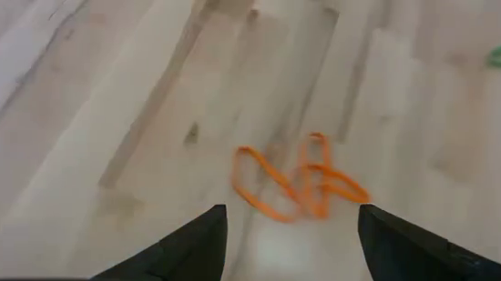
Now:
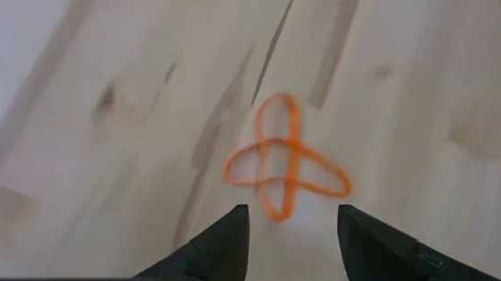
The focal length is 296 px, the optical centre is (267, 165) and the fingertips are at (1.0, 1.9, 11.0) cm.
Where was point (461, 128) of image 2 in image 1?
[440, 160]
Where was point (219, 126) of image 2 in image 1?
[273, 153]
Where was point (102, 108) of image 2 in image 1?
[190, 140]
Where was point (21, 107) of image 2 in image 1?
[132, 138]
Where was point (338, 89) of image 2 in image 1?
[355, 130]
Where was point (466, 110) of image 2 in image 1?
[443, 147]
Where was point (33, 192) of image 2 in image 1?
[143, 196]
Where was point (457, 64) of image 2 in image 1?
[435, 114]
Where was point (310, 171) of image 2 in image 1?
[339, 187]
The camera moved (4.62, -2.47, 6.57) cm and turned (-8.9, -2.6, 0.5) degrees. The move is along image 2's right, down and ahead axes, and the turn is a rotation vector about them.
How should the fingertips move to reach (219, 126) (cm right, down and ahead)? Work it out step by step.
Match in image 1: (273, 153)
Lens distortion: small
With the camera's turn undone = (273, 153) rotated by (8.9, 2.6, -0.5) degrees = (286, 106)
Disparity in x = 286 − 219 = 67 px
Pixels from centre = 286 − 267 = 19 px
Depth = (focal length × move right − pixels from centre × move ahead) ÷ disparity = (296 × 4.62 − 19 × 6.57) ÷ 67 = (1367.52 − 124.83) ÷ 67 = 1242.69 ÷ 67 = 18.5 cm
Right of the camera = (x − centre x) × depth ÷ focal length = (219 − 267) × 18.5 ÷ 296 = -3.0 cm
Down from the camera = (y − centre y) × depth ÷ focal length = (126 − 165) × 18.5 ÷ 296 = -2.4 cm
From the fingertips = (right, down, depth) − fingertips = (-3.0, -2.4, 18.5) − (1.0, 1.9, 11.0) = (-4.0, -4.3, 7.5) cm
Would closing now pinch that exact spot? no
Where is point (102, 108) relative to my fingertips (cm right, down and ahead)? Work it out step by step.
Match in image 1: (190, 140)
Lens distortion: small
With the camera's turn undone = (190, 140) rotated by (8.9, 2.6, -0.5) degrees = (202, 94)
Disparity in x = 202 − 102 = 100 px
Pixels from centre = 202 − 267 = -65 px
Depth = (focal length × move right − pixels from centre × move ahead) ÷ disparity = (296 × 4.62 − (-65) × 6.57) ÷ 100 = (1367.52 − (-427.05)) ÷ 100 = 1794.57 ÷ 100 = 17.9 cm
Right of the camera ≈ -10.1 cm
Down from the camera ≈ -3.5 cm
From the fingertips = (right, down, depth) − fingertips = (-10.1, -3.5, 17.9) − (1.0, 1.9, 11.0) = (-11.1, -5.4, 6.9) cm
Would closing now pinch that exact spot? no
